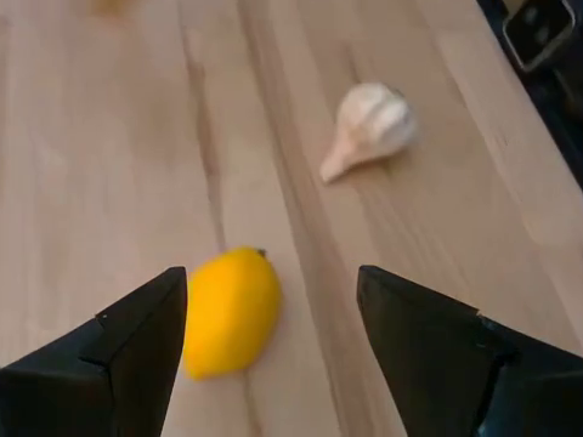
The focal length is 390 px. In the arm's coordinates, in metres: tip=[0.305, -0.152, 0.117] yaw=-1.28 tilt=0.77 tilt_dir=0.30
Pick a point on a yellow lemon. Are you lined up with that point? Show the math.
Yellow lemon: at (233, 310)
Spot straight below the gripper: (259, 335)
Gap right in the picture ≈ -0.012 m
Gap up in the picture ≈ 0.010 m
Picture right, in the arm's axes = (cos(yaw), sin(yaw)) = (cos(-1.28), sin(-1.28)) = (0.287, -0.958)
Picture up, in the arm's axes = (-sin(yaw), cos(yaw)) = (0.958, 0.287)
Move = gap right * picture right + gap up * picture up = -0.012 * (0.287, -0.958) + 0.010 * (0.958, 0.287) = (0.006, 0.014) m
Target = tip + move = (0.305, -0.152) + (0.006, 0.014) = (0.311, -0.138) m
Distance to move = sqrt(0.006^2 + 0.014^2) = 0.015 m
Lined up (within 0.02 m)? 0.015 < 0.02, so yes
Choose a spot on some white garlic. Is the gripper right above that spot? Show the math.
White garlic: at (375, 119)
Spot straight below the gripper: (259, 335)
Gap right in the picture ≈ 0.070 m
Gap up in the picture ≈ 0.118 m
Picture right, in the arm's axes = (cos(yaw), sin(yaw)) = (cos(-1.28), sin(-1.28)) = (0.287, -0.958)
Picture up, in the arm's axes = (-sin(yaw), cos(yaw)) = (0.958, 0.287)
Move = gap right * picture right + gap up * picture up = 0.070 * (0.287, -0.958) + 0.118 * (0.958, 0.287) = (0.133, -0.033) m
Target = tip + move = (0.305, -0.152) + (0.133, -0.033) = (0.438, -0.185) m
Distance to move = sqrt(0.133^2 + (-0.033)^2) = 0.137 m
Lined up (within 0.02 m)? 0.137 >= 0.02, so no
